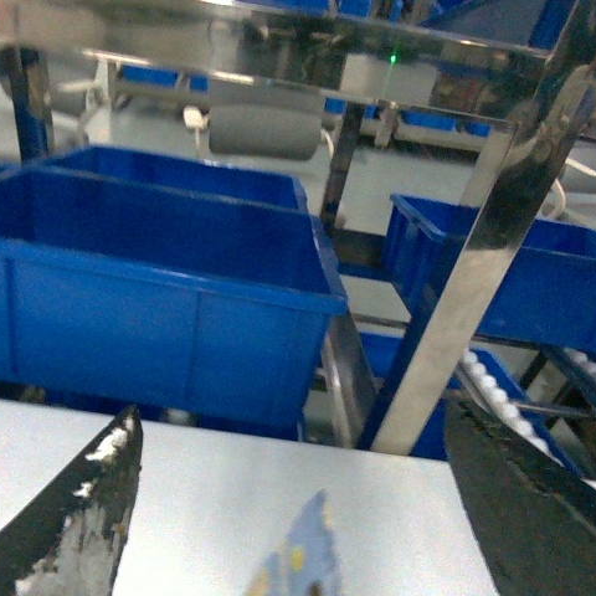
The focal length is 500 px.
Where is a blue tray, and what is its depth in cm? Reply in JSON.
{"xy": [111, 162], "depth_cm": 108.9}
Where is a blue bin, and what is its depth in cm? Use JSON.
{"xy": [83, 284], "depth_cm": 48.7}
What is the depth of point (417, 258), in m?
0.868
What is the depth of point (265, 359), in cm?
51.0
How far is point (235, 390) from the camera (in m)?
0.529
